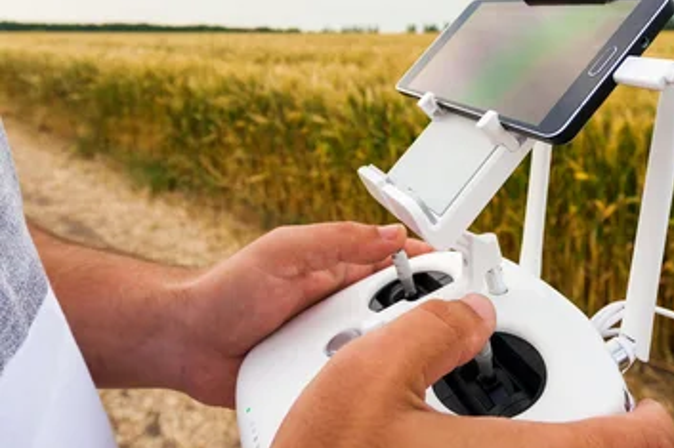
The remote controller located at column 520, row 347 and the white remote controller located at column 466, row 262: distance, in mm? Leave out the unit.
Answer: 41
